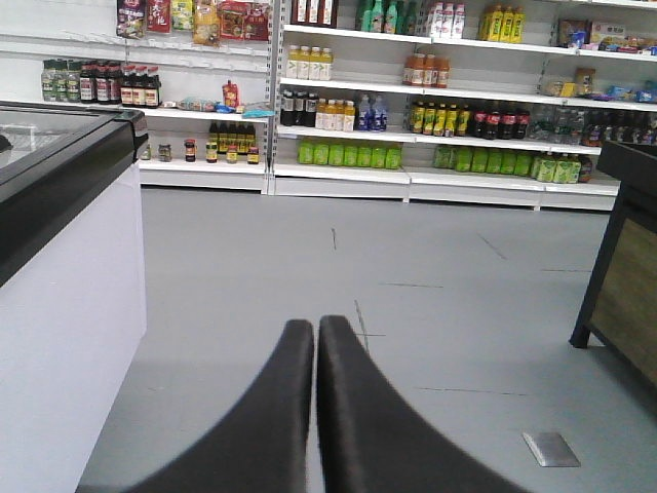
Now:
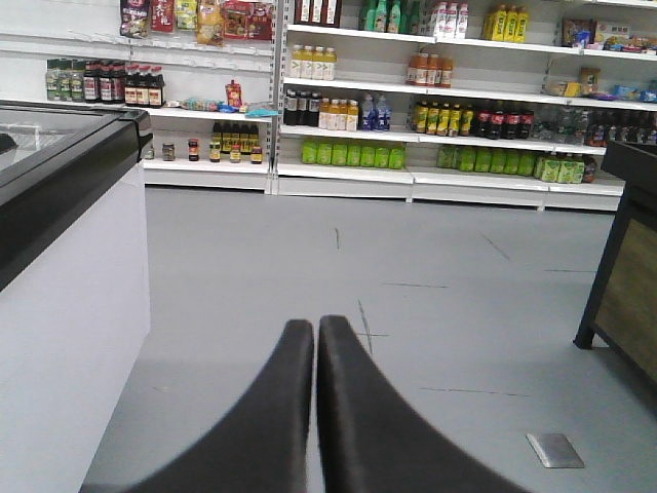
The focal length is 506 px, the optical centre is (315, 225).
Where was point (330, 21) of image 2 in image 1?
[326, 21]
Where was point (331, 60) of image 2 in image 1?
[327, 60]
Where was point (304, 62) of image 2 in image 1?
[300, 62]
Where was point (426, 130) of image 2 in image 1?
[422, 131]
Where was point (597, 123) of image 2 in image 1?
[593, 123]
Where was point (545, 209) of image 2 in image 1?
[541, 208]
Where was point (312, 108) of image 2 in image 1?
[309, 108]
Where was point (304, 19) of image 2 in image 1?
[300, 19]
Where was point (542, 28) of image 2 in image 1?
[538, 28]
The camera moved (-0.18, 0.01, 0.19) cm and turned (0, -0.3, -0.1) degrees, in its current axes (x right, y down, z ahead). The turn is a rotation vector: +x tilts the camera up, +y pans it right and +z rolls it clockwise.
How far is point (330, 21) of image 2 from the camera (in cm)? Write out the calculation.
In image 1: (326, 21)
Lens distortion: small
With the camera's turn undone = (326, 21) rotated by (0, 0.3, 0.1) degrees = (329, 21)
Disparity in x = 329 - 330 = -1 px, too small to triangulate
Depth ~ 290.3 cm
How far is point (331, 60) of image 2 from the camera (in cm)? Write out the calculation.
In image 1: (327, 60)
Lens distortion: small
With the camera's turn undone = (327, 60) rotated by (0, 0.3, 0.1) degrees = (330, 60)
Disparity in x = 330 - 331 = -1 px, too small to triangulate
Depth ~ 297.9 cm
